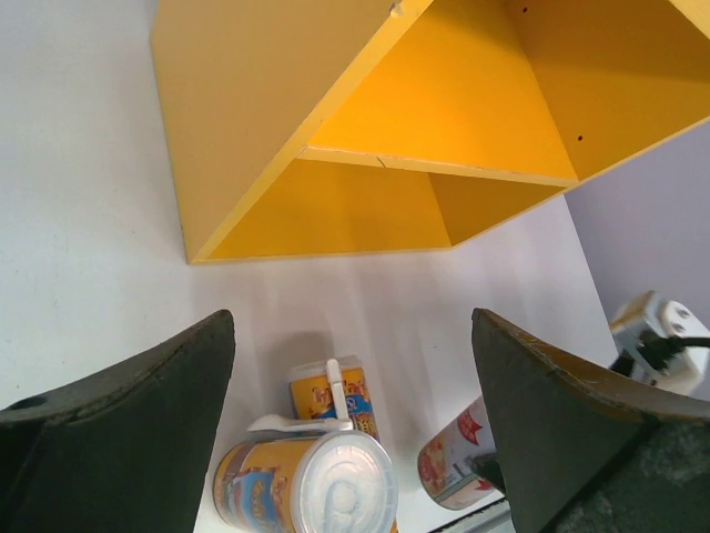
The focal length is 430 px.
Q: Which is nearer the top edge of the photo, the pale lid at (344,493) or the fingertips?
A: The fingertips
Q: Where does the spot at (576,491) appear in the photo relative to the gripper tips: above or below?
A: Below
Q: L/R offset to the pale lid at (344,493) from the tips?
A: Left: 0.6 centimetres
